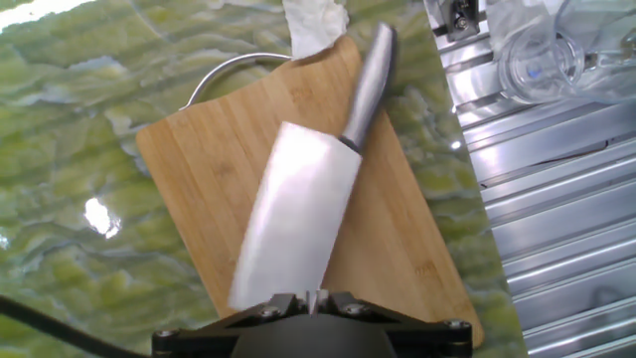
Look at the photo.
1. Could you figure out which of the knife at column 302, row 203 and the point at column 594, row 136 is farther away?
the point at column 594, row 136
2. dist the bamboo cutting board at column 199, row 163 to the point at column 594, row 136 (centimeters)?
39.4 cm
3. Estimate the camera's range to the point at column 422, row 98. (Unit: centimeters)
45.0 cm
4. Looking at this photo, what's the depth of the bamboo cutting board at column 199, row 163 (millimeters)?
442 mm
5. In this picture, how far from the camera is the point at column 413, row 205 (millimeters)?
442 mm
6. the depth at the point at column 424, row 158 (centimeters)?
45.5 cm
